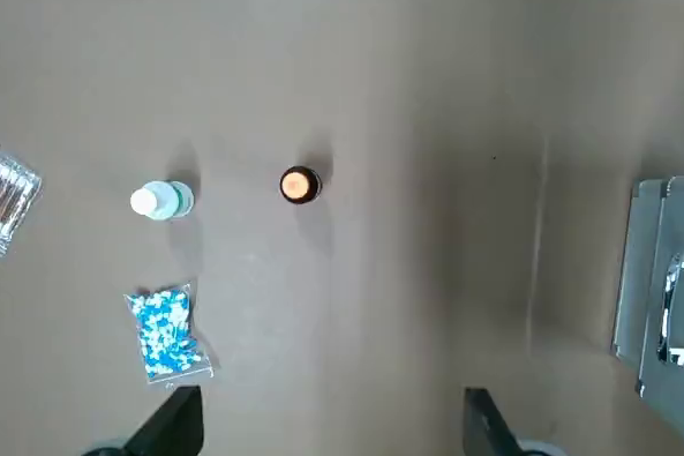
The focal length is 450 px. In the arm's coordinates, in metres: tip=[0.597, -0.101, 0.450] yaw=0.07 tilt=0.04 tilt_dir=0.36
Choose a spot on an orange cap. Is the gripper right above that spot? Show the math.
Orange cap: pixel (299, 186)
Where the gripper would land: (346, 249)
Offset right in the image ≈ -0.049 m
Offset up in the image ≈ 0.082 m
Image right, in the arm's axes = (cos(yaw), sin(yaw)) = (cos(0.07), sin(0.07)) = (0.998, 0.070)
Image up, in the arm's axes = (-sin(yaw), cos(yaw)) = (-0.070, 0.998)
Move = offset right × image right + offset up × image up = -0.049 × (0.998, 0.070) + 0.082 × (-0.070, 0.998) = (-0.055, 0.078) m
Goal = tip + move = (0.597, -0.101) + (-0.055, 0.078) = (0.542, -0.023) m
Distance to move = √((-0.055)² + 0.078²) = 0.095 m
Lined up (within 0.02 m)? 0.095 ≥ 0.02, so no
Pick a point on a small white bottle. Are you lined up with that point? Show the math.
Small white bottle: pixel (163, 202)
Where the gripper would land: (346, 249)
Offset right in the image ≈ -0.209 m
Offset up in the image ≈ 0.066 m
Image right, in the arm's axes = (cos(yaw), sin(yaw)) = (cos(0.07), sin(0.07)) = (0.998, 0.070)
Image up, in the arm's axes = (-sin(yaw), cos(yaw)) = (-0.070, 0.998)
Move = offset right × image right + offset up × image up = -0.209 × (0.998, 0.070) + 0.066 × (-0.070, 0.998) = (-0.213, 0.051) m
Goal = tip + move = (0.597, -0.101) + (-0.213, 0.051) = (0.384, -0.050) m
Distance to move = √((-0.213)² + 0.051²) = 0.219 m
Lined up (within 0.02 m)? 0.219 ≥ 0.02, so no
